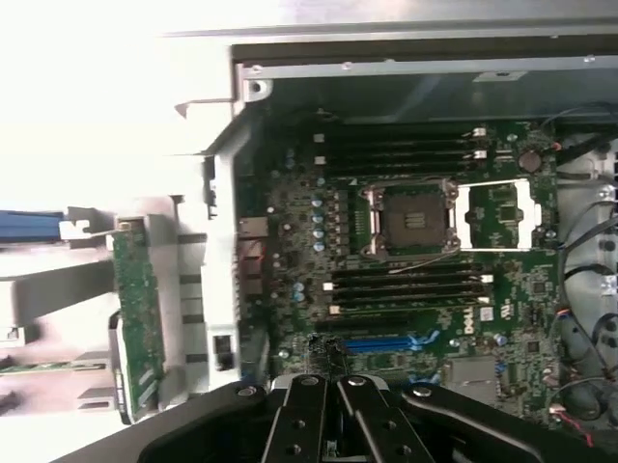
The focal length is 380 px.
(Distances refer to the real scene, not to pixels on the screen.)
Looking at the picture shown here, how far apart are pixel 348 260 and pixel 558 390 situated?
243 millimetres

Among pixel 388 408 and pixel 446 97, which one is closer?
pixel 388 408

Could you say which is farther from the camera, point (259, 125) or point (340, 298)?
point (340, 298)

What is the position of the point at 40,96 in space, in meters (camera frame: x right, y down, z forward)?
(-0.263, -0.136, 0.368)

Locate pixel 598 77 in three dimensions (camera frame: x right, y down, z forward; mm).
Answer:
(197, -108, 255)

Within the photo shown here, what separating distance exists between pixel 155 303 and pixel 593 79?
1.276ft

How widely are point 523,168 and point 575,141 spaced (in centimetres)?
7.4

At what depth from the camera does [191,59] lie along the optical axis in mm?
204

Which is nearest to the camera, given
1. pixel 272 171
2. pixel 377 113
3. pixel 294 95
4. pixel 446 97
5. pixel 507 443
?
pixel 507 443

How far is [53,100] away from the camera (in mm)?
368

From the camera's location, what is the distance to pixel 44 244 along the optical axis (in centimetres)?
31.8

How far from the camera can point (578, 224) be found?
37.5 centimetres

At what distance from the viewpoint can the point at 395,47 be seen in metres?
0.208

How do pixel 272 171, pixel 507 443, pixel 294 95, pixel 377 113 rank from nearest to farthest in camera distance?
1. pixel 507 443
2. pixel 294 95
3. pixel 377 113
4. pixel 272 171

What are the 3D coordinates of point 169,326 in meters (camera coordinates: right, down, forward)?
(-0.136, 0.089, 0.373)

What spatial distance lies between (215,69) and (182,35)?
0.027 metres

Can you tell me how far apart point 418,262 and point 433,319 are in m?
0.058

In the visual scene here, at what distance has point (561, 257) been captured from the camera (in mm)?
363

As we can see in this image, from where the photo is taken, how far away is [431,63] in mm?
209

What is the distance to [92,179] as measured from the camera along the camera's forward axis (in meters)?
0.371

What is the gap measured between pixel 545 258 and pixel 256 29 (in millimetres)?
334

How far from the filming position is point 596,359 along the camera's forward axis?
0.355m

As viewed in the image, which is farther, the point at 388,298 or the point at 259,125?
the point at 388,298
